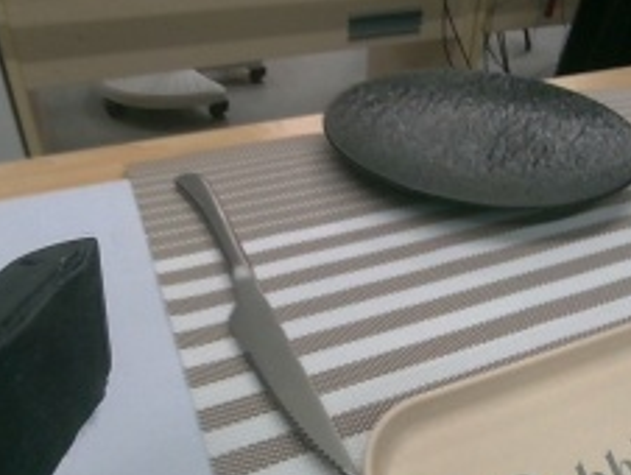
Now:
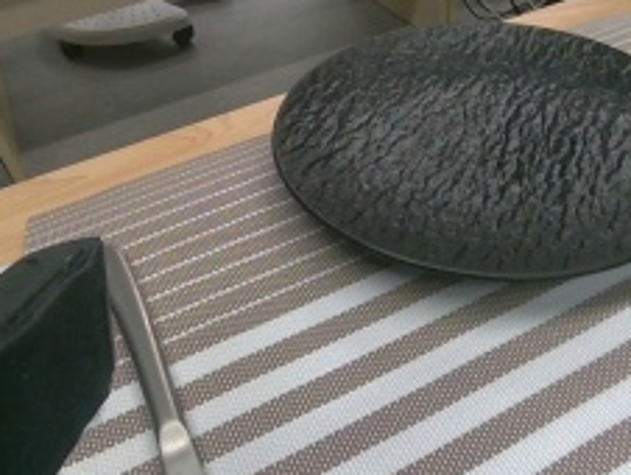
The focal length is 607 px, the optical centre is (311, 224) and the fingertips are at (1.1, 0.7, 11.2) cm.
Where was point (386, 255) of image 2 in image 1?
[407, 190]
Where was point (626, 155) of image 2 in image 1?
[583, 149]
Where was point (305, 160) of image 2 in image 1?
[349, 134]
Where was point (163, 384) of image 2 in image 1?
[237, 250]
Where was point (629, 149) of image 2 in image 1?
[586, 146]
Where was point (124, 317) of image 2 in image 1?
[207, 215]
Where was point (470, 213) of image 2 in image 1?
[469, 172]
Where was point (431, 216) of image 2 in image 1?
[441, 169]
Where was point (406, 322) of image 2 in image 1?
[416, 235]
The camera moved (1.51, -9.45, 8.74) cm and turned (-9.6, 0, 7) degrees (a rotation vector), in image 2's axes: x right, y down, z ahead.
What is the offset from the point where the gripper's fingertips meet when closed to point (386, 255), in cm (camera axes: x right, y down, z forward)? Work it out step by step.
Match in image 1: (407, 190)
Lens distortion: small
Without the rotation = (407, 190) rotated by (9.6, 0, -7) degrees = (398, 74)
Parallax in y = 74 - 255 = -181 px
Pixels from centre = 74 - 224 = -150 px
Depth = (focal length * move down - pixels from centre * move ahead) / parallax = (607 * (-9.45) - (-150) * 8.74) / (-181) = (-5736.15 - (-1311)) / (-181) = -4425.15 / (-181) = 24.4 cm
Right of the camera = (x - centre x) * depth / focal length = (386 - 311) * 24.4 / 607 = 3.0 cm
Down from the camera = (y - centre y) * depth / focal length = (255 - 224) * 24.4 / 607 = 1.2 cm
From the fingertips = (right, down, depth) - fingertips = (3.0, 1.2, 24.4) - (1.1, 0.7, 11.2) = (1.9, 0.5, 13.2) cm
Would the fingertips close on that exact spot? no
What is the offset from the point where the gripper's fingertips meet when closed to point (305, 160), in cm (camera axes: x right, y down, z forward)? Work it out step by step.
Match in image 1: (349, 134)
Lens distortion: small
Without the rotation = (349, 134) rotated by (9.6, 0, -7) degrees = (332, 22)
Parallax in y = 22 - 160 = -138 px
Pixels from centre = 22 - 224 = -202 px
Depth = (focal length * move down - pixels from centre * move ahead) / parallax = (607 * (-9.45) - (-202) * 8.74) / (-138) = (-5736.15 - (-1765.48)) / (-138) = -3970.67 / (-138) = 28.8 cm
Right of the camera = (x - centre x) * depth / focal length = (305 - 311) * 28.8 / 607 = -0.3 cm
Down from the camera = (y - centre y) * depth / focal length = (160 - 224) * 28.8 / 607 = -3.0 cm
From the fingertips = (right, down, depth) - fingertips = (-0.3, -3.0, 28.8) - (1.1, 0.7, 11.2) = (-1.4, -3.7, 17.6) cm
Would the fingertips close on that exact spot? no
